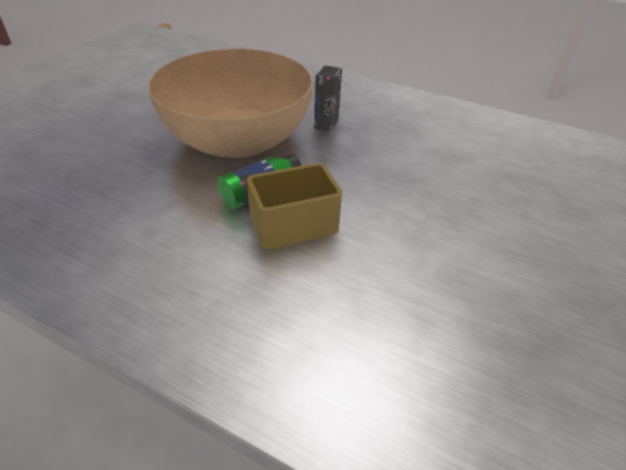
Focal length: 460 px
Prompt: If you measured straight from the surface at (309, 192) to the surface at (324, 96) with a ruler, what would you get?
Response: 7.5 inches

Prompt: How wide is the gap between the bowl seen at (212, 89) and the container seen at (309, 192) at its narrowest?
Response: 3.0 inches

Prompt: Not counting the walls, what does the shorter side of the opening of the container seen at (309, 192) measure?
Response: 2.3 inches

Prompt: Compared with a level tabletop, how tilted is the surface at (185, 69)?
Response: 82 deg

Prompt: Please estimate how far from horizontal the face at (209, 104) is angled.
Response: 44 deg

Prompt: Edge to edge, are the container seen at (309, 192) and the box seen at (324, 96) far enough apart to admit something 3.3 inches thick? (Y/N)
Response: Y

